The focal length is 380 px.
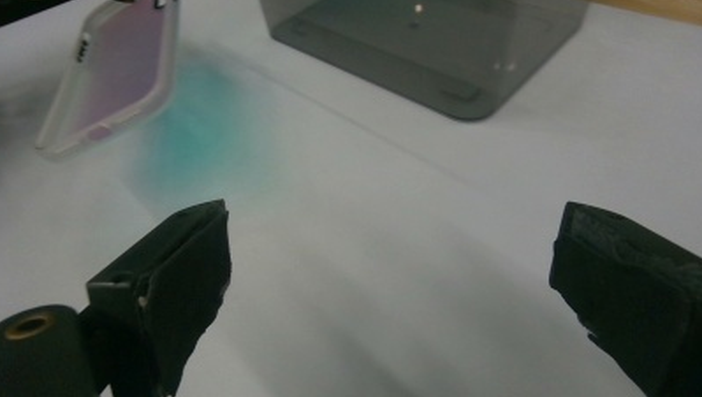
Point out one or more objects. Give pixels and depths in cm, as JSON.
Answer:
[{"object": "case", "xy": [111, 72], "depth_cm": 21.2}, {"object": "box", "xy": [428, 43], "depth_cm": 31.0}]

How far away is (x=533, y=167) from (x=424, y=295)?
0.335ft

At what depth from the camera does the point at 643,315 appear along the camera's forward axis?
2.58 inches

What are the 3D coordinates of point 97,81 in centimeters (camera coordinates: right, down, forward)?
(-14.3, -6.6, 21.4)

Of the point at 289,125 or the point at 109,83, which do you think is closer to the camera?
the point at 109,83

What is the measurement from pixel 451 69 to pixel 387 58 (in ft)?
0.167

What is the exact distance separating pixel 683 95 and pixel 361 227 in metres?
0.223

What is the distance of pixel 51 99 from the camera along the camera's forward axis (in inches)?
12.88

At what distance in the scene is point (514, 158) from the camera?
0.735ft

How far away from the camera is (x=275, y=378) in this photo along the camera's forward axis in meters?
0.164

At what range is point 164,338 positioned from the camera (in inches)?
2.53

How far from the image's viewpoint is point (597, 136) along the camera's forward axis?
8.94 inches

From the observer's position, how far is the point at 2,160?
0.281 meters

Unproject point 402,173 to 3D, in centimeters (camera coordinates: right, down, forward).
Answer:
(3.0, -1.5, 22.8)

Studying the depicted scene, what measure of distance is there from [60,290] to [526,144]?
0.907ft

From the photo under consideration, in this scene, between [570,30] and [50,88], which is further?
[50,88]

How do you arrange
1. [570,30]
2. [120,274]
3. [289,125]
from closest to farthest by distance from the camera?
[120,274]
[289,125]
[570,30]

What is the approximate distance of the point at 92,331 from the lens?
6.1cm
